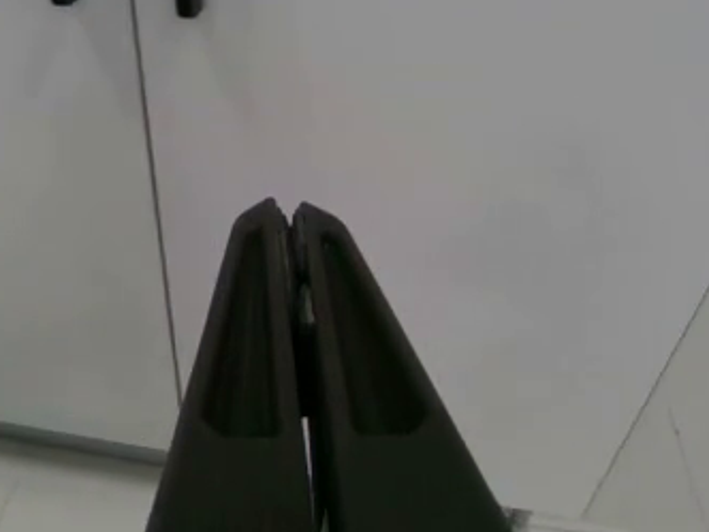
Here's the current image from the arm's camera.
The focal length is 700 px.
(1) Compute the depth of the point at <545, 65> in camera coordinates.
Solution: 430 millimetres.
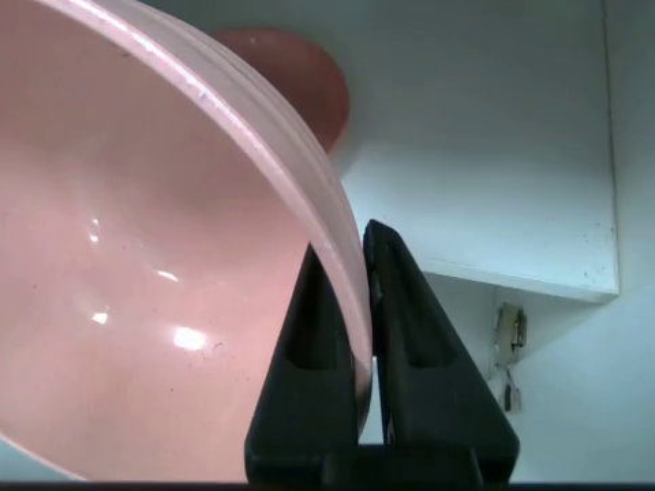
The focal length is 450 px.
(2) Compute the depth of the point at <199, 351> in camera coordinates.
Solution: 155 millimetres.
